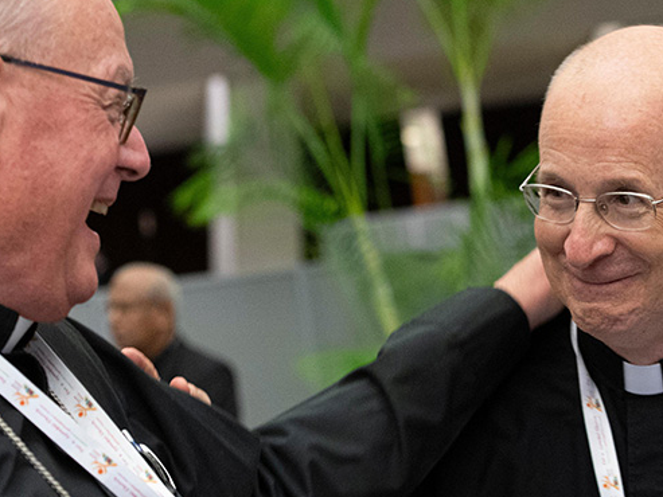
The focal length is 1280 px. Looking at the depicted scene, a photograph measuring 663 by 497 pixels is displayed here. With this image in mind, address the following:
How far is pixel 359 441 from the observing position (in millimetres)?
1732

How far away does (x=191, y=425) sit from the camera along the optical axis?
165cm

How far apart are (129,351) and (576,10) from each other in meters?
9.39

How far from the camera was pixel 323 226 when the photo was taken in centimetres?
629

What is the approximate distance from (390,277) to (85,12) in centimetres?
486

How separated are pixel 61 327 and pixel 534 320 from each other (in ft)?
2.19

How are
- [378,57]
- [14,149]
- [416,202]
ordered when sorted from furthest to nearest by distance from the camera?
[416,202], [378,57], [14,149]

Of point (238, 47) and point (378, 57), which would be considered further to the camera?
point (378, 57)

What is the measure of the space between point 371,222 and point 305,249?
4036 millimetres

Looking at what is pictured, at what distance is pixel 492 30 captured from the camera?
6.30 meters

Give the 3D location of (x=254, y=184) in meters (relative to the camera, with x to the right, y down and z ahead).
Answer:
(-0.38, -0.32, 6.35)

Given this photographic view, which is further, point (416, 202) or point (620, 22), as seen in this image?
point (416, 202)

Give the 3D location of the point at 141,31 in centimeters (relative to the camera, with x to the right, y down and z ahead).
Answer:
(-149, -170, 1011)

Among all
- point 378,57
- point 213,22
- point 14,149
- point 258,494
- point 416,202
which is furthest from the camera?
point 416,202

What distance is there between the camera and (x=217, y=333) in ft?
24.1

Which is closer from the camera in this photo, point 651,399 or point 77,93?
point 77,93

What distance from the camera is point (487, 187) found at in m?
5.88

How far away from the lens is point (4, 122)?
1301 mm

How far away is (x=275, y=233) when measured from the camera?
35.2 feet

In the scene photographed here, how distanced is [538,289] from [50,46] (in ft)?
2.72

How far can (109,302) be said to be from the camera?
5.97 m

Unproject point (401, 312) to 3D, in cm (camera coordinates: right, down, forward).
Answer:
(34, 31, 618)

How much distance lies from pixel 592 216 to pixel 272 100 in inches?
186
